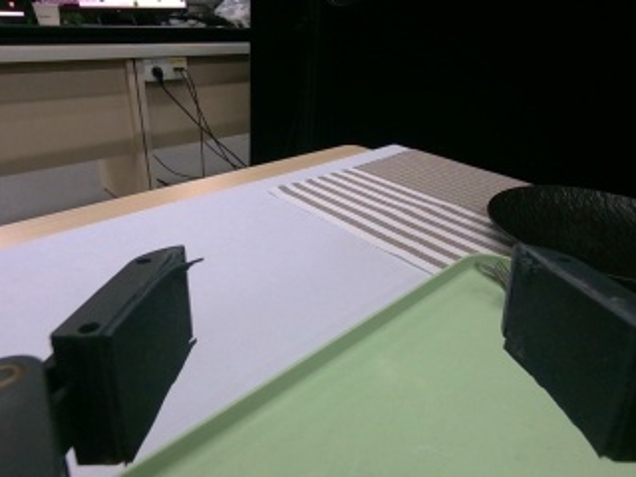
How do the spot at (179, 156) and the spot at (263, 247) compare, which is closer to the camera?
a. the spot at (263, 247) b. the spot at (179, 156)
a. the spot at (263, 247)
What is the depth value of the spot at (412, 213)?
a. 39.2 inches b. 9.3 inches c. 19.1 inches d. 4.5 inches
c. 19.1 inches
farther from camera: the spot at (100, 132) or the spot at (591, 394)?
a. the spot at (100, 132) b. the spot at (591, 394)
a. the spot at (100, 132)
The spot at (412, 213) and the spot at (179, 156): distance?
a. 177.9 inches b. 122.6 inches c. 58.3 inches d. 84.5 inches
c. 58.3 inches
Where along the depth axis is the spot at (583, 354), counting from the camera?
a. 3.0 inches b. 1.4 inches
a. 3.0 inches
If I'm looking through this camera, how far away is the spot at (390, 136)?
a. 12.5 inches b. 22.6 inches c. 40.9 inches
c. 40.9 inches
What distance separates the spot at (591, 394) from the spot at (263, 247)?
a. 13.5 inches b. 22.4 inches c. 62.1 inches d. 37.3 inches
a. 13.5 inches
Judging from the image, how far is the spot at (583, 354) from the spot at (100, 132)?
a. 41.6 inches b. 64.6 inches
b. 64.6 inches
